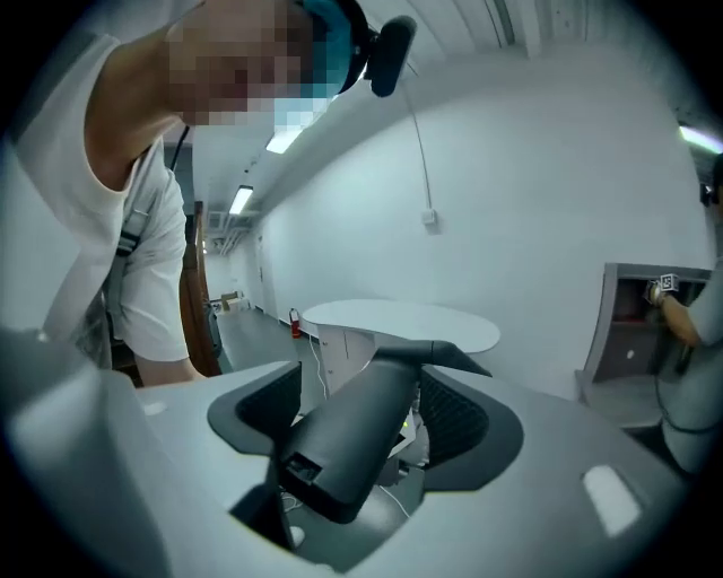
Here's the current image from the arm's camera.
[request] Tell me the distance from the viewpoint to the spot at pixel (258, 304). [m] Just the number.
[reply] 4.199
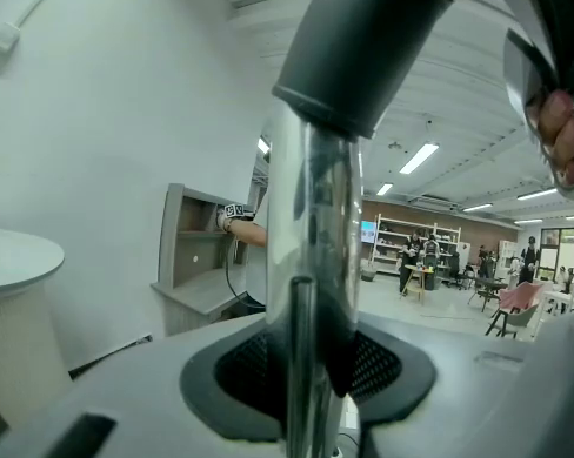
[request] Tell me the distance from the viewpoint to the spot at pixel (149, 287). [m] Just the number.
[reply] 0.924
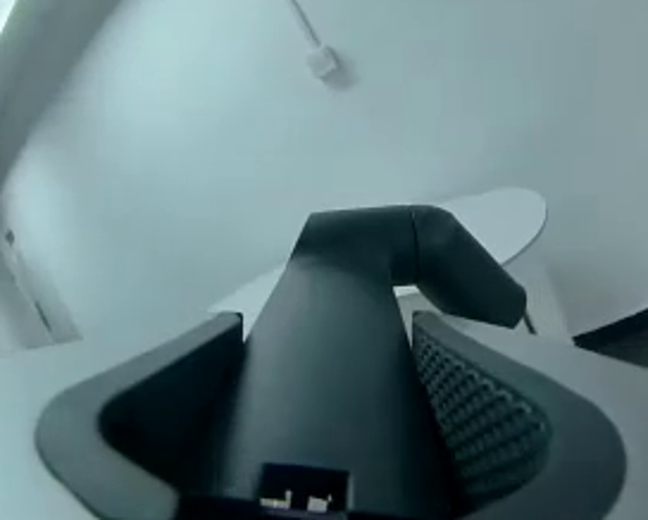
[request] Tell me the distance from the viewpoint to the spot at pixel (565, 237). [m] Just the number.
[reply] 1.066
